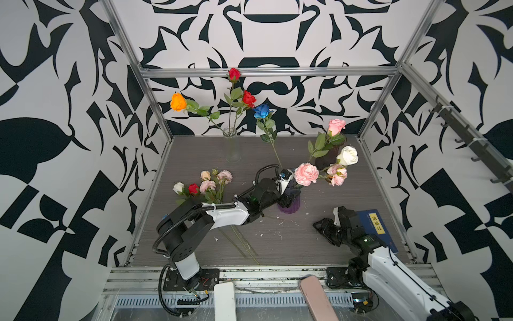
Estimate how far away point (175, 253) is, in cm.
45.2
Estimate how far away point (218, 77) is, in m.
0.998
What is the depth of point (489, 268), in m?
0.594
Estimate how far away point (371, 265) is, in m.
0.589
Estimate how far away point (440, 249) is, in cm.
74.2
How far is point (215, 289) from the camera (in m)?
0.684
